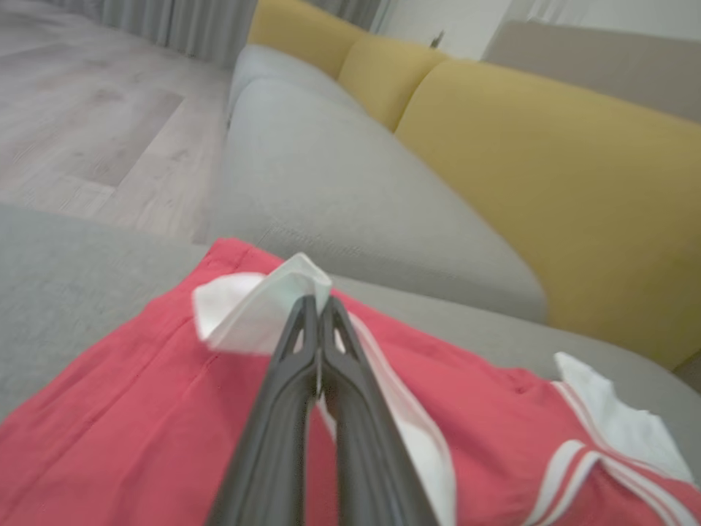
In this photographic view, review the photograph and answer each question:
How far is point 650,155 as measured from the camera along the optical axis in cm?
63.0

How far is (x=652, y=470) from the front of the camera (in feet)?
0.73

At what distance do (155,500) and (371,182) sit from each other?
57.4 centimetres

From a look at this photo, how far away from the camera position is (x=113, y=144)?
1120mm

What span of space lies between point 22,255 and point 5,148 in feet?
3.39

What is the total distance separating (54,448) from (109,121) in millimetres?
1500

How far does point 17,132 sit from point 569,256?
1429mm

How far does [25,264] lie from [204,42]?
10.947ft

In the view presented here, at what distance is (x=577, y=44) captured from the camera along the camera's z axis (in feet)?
3.86

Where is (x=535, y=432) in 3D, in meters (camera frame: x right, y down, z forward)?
(0.095, 0.088, 0.188)

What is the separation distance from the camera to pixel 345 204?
20.76 inches

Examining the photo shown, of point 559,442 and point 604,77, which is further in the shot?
point 604,77

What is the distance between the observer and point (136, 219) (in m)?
0.86

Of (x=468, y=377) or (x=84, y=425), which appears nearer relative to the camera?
(x=84, y=425)

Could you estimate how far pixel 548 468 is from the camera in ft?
0.55

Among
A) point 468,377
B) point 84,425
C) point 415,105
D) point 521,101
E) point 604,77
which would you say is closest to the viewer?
point 84,425

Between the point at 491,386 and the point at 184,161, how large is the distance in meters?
1.31

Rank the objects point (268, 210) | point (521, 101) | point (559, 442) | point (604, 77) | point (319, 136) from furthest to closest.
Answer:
point (604, 77) → point (521, 101) → point (319, 136) → point (268, 210) → point (559, 442)

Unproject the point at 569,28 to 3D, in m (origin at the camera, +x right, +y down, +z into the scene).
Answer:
(0.709, -0.759, 1.220)

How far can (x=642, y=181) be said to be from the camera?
621 mm

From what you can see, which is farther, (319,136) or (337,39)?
(337,39)

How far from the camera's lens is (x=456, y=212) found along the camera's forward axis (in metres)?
0.73

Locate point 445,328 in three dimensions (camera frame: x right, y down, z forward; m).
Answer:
(0.085, 0.059, 0.330)
